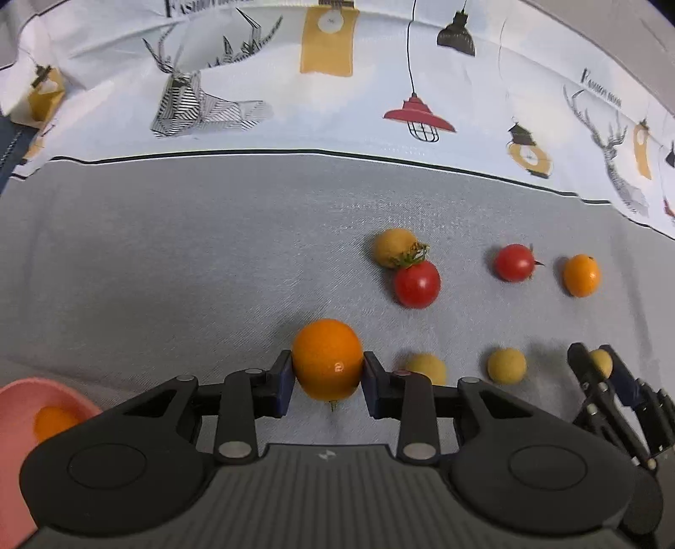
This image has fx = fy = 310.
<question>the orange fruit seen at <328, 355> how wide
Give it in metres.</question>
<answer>0.031m</answer>
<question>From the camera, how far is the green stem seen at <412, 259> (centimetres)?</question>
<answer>18.9cm</answer>
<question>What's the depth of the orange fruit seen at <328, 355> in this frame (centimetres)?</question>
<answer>12.7cm</answer>
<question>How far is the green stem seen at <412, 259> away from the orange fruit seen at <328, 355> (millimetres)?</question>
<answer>92mm</answer>
